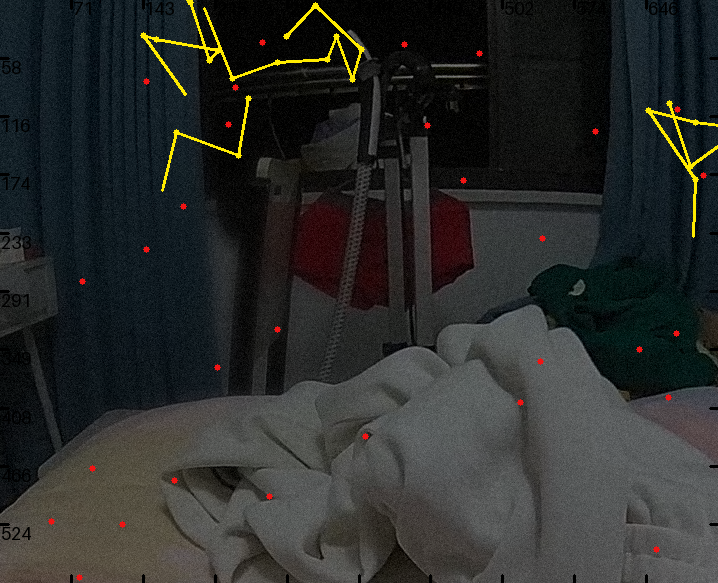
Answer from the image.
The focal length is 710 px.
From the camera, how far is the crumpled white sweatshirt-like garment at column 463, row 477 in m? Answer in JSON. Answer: {"answer_m": 0.35}
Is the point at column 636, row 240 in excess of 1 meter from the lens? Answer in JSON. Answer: {"answer": true}
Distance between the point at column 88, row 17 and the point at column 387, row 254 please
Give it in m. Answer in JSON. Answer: {"answer_m": 1.20}
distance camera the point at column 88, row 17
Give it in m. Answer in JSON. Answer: {"answer_m": 1.89}
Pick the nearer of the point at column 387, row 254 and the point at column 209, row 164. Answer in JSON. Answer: {"answer": "point at column 387, row 254"}
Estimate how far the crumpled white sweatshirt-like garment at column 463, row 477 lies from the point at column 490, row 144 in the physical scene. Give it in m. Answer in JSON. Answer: {"answer_m": 1.81}
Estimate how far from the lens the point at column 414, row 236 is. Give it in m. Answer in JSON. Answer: {"answer_m": 1.37}
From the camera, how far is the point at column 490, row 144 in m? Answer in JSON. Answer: {"answer_m": 2.05}
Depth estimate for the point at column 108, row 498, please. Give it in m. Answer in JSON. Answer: {"answer_m": 0.55}
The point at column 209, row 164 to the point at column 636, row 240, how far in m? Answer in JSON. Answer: {"answer_m": 1.27}
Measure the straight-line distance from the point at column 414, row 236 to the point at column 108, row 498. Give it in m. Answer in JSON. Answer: {"answer_m": 0.92}
